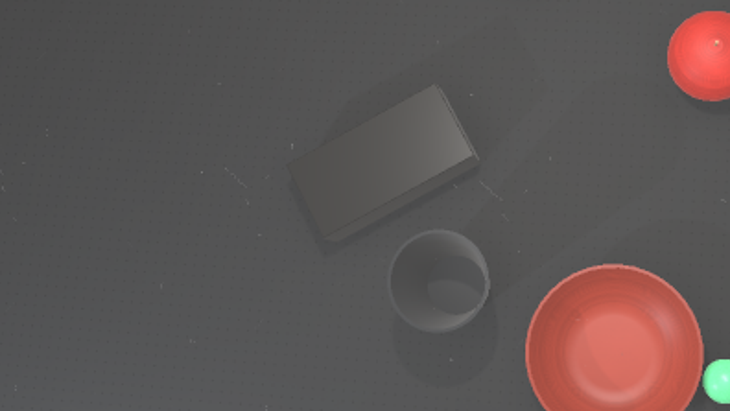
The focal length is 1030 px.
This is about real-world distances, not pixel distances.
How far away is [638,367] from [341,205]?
315 millimetres

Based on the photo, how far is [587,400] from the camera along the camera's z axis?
938 millimetres

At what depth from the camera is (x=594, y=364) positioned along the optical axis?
0.945m

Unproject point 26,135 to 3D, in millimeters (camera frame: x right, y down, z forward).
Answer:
(-339, -71, 1120)

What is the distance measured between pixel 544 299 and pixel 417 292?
119 millimetres

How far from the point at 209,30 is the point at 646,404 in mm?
570

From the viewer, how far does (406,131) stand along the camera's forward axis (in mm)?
972

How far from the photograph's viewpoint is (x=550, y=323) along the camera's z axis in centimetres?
94.5

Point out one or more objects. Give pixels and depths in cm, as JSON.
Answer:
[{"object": "ball", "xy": [725, 380], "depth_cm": 87.9}, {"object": "bowl", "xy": [614, 354], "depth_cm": 94.1}]

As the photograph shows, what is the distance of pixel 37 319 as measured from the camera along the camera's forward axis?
1093 millimetres

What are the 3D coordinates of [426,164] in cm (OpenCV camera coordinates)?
(5.8, -3.8, 96.3)

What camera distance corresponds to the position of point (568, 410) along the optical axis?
0.929 m

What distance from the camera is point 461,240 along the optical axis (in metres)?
0.900

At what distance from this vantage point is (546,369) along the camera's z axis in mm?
941

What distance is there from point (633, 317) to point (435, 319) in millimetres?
184
